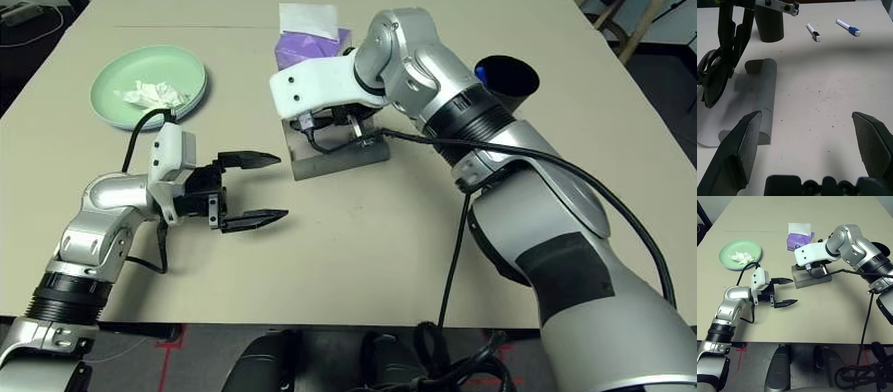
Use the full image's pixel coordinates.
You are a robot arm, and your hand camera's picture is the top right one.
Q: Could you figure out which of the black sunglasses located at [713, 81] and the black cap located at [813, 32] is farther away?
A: The black cap
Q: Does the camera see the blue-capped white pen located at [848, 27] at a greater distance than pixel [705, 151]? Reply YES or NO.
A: YES
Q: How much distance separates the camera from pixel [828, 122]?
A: Roughly 19.4 cm
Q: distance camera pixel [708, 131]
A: Roughly 19.0 cm
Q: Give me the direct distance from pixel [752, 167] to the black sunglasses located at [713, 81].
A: Roughly 10.6 cm
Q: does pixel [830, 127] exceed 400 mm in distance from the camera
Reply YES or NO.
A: NO
